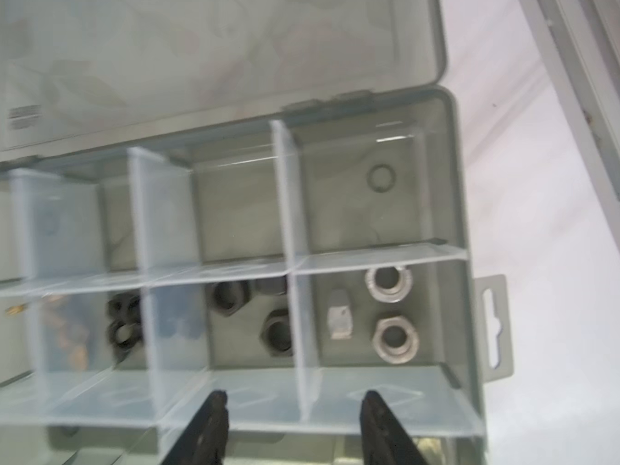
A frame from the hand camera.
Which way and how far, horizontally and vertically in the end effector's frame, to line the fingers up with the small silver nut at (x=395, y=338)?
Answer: 59 mm to the right, then 41 mm down
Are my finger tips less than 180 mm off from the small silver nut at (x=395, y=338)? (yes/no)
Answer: yes
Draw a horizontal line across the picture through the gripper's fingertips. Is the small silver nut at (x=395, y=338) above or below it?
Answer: above
